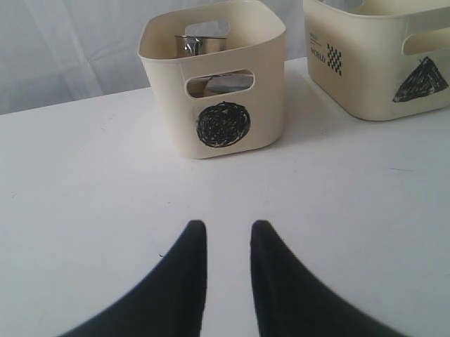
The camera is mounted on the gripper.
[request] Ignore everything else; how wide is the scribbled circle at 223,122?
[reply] 7.2 cm
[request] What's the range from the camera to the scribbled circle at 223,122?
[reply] 45.6 cm
